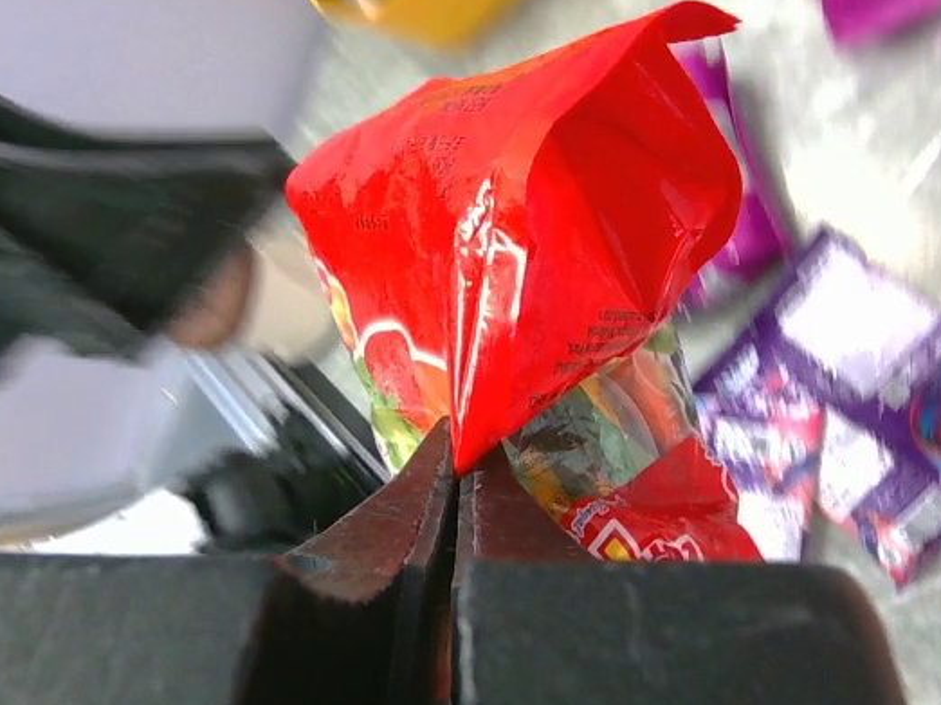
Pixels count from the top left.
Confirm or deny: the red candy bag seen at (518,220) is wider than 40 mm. Yep
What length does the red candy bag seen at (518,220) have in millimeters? 89
